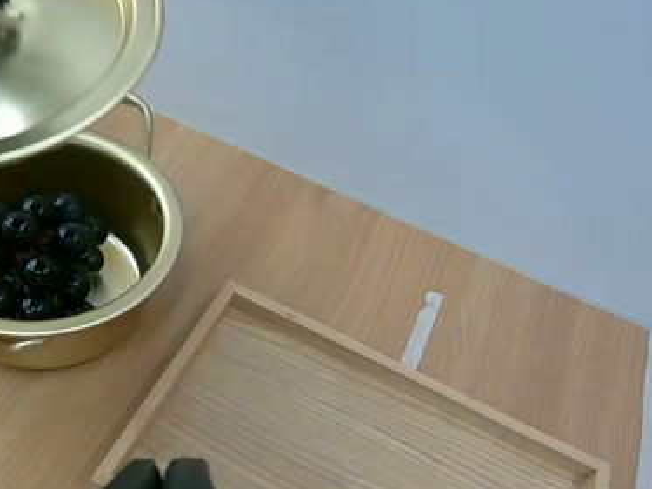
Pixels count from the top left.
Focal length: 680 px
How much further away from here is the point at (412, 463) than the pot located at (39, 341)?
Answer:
62 millimetres
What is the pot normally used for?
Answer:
It is normally used for cooking food on a stove.
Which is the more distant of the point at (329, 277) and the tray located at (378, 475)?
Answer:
the point at (329, 277)
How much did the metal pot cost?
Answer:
The photo doesn't show what the pot cost, so I can't tell.
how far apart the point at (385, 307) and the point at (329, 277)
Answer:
45 millimetres
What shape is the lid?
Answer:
Round
